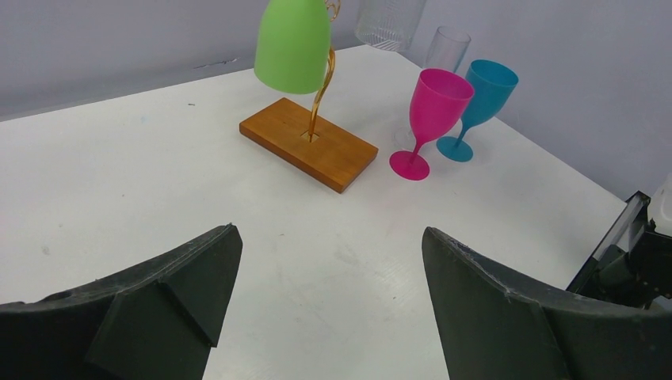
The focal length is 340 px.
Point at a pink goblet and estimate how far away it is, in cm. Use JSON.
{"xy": [433, 96], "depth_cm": 47.6}
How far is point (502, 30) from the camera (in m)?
0.757
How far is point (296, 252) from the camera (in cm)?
45.2
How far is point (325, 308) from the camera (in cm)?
41.0
